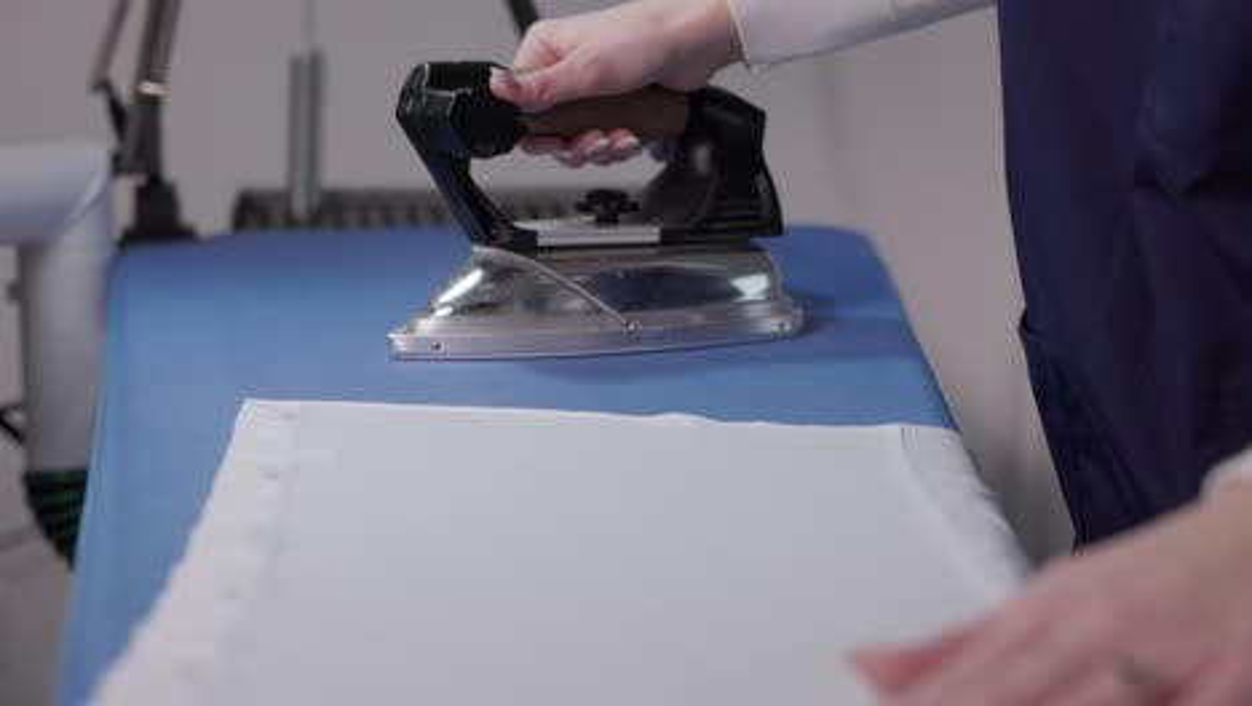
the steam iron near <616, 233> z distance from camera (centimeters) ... 128.2
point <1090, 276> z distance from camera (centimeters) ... 112.2
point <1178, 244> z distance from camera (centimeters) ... 102.3
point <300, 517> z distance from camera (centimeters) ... 101.5
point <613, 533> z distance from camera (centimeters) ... 99.9
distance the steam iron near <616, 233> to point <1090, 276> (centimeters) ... 27.2
